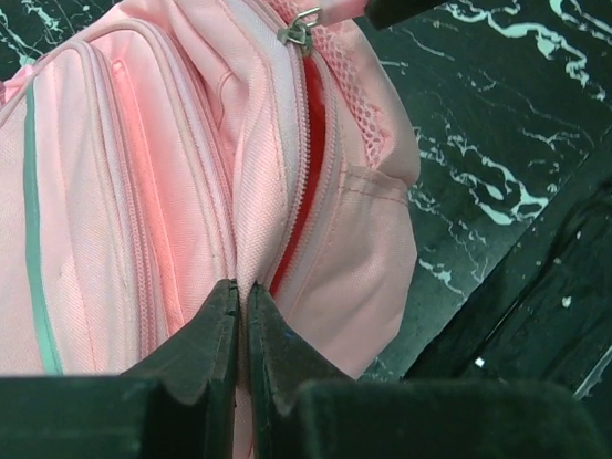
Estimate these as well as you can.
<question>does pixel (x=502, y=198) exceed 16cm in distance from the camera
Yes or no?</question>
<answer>yes</answer>
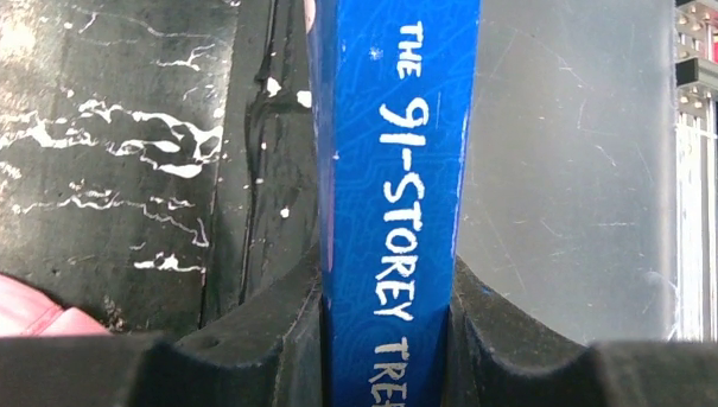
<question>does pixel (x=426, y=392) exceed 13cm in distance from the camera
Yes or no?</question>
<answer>no</answer>
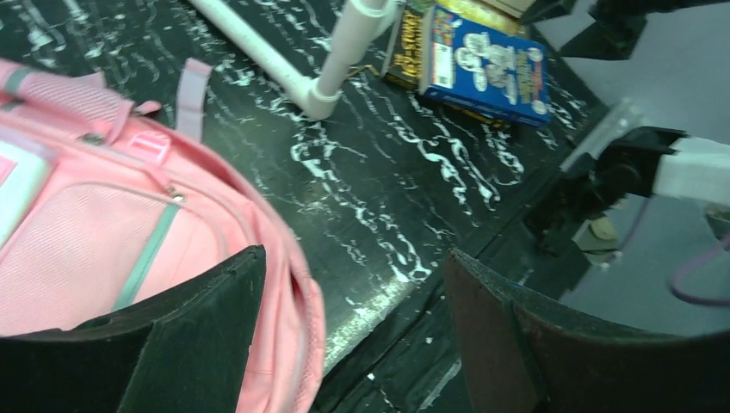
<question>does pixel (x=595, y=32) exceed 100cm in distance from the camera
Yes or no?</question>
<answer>no</answer>
